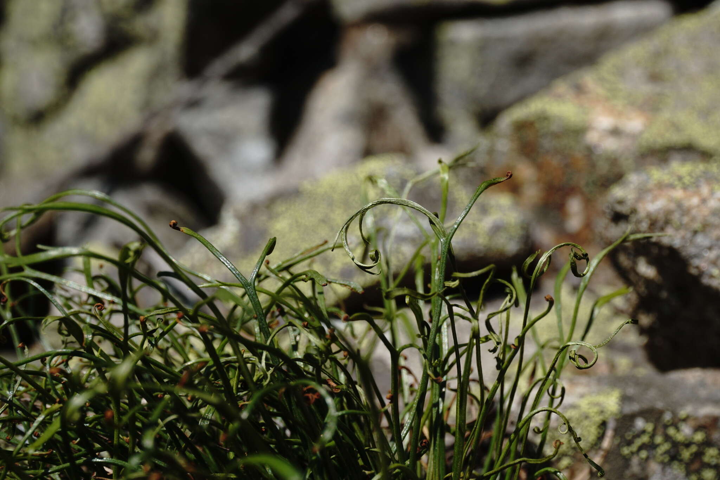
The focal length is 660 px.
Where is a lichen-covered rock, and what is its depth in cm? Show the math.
Position in the image: (347, 198)
Endpoints: (177, 219), (522, 216)
Apparent span = √((522 − 177)² + (219 − 216)²) = 345 px
Physical span ≈ 18.0 cm
Distance from the camera = focal length × physical span ÷ apparent span = 660 × 18.0 ÷ 345 = 34.4 cm
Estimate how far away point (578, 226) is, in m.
0.36
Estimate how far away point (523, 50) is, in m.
0.51
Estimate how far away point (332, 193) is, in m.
0.36
